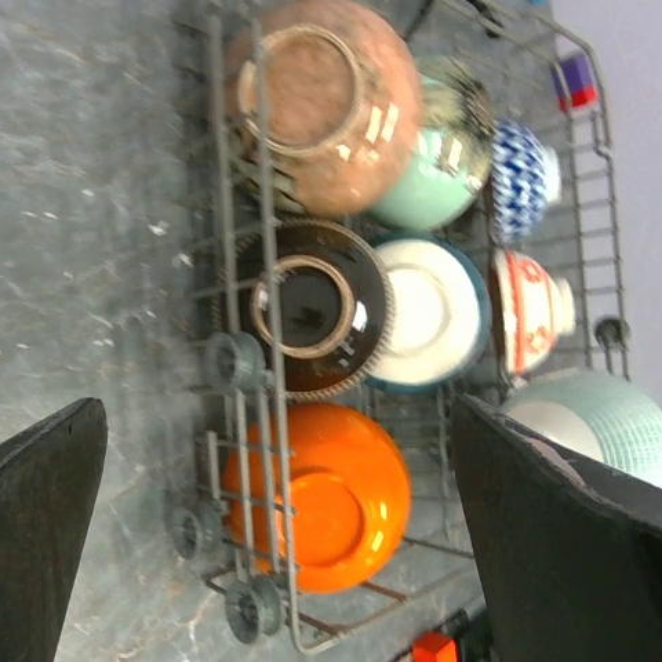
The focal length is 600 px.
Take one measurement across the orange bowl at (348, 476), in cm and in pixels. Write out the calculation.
Real size ≈ 10.0 cm
Edges: (254, 532), (400, 452)
Size in pixels = √((400 − 254)² + (532 − 452)²) = 166 px
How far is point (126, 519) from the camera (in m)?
0.336
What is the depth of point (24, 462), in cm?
10.0
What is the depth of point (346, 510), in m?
0.320
